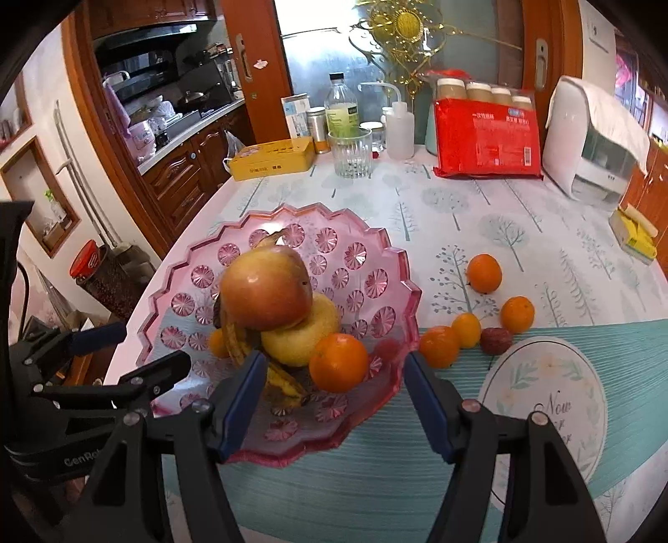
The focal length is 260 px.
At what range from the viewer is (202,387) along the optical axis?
0.672 feet

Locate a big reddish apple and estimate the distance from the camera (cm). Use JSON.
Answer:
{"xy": [267, 288], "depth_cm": 15.7}

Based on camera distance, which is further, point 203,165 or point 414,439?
point 203,165

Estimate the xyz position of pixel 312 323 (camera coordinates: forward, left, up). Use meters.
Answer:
(0.203, 0.018, -0.028)

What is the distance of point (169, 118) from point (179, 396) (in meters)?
1.58

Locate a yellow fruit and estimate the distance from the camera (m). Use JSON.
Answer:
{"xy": [305, 338], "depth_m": 0.198}

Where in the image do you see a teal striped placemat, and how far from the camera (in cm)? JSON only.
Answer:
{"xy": [376, 480], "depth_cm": 16.8}

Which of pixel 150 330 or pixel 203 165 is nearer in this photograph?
pixel 150 330

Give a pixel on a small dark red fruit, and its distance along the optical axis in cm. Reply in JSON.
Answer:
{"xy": [494, 341], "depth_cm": 20.6}

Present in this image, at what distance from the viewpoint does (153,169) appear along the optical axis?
0.93 meters

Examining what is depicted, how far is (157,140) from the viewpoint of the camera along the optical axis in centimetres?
93.6

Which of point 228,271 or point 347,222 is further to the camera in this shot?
point 347,222

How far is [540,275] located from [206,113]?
2.03 metres

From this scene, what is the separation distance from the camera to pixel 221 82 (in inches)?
50.30

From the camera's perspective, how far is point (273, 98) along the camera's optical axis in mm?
515

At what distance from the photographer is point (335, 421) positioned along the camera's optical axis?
0.15 metres

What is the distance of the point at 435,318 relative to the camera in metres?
0.26

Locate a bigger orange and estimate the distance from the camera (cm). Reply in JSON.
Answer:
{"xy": [338, 361], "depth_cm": 17.2}

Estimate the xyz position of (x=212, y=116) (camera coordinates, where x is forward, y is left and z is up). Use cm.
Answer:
(127.0, 81.1, 113.7)

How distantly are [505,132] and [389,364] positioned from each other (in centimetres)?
50.1

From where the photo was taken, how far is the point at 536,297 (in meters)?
0.25

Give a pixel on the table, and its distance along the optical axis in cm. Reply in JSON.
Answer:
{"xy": [542, 234], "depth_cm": 31.7}

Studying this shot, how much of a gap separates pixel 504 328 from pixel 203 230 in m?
0.48
